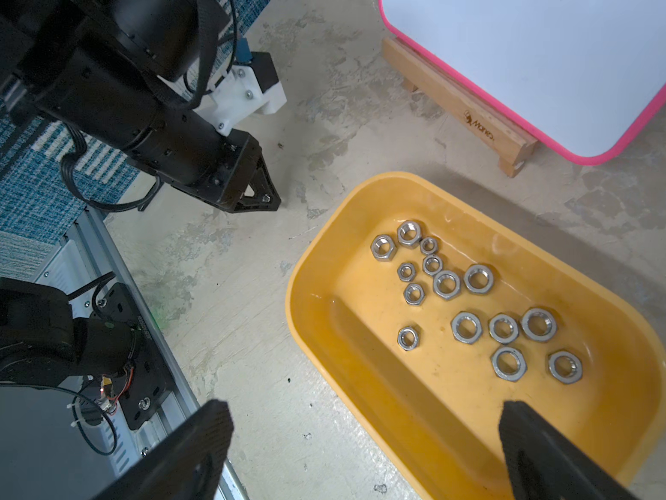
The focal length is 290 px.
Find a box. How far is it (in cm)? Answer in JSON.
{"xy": [296, 311], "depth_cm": 25.7}
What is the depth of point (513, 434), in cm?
9.1
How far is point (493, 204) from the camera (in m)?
0.283
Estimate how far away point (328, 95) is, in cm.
40.9
